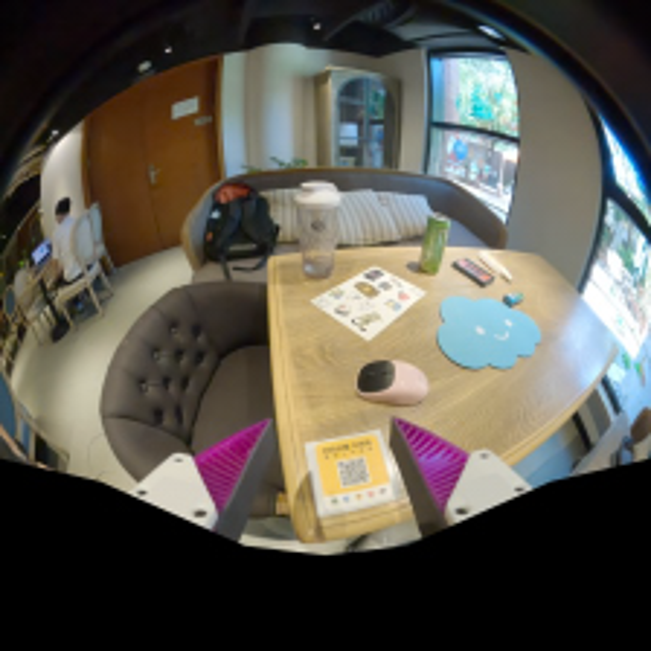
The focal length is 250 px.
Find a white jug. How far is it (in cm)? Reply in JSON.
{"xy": [318, 213], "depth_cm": 46.4}
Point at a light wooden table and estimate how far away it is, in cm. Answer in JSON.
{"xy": [326, 364], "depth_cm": 39.9}
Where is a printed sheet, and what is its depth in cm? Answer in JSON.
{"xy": [367, 297], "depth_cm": 52.5}
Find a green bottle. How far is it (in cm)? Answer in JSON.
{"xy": [437, 242], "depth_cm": 55.0}
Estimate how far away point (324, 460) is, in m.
0.284
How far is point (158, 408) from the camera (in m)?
0.469
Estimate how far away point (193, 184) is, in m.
2.241
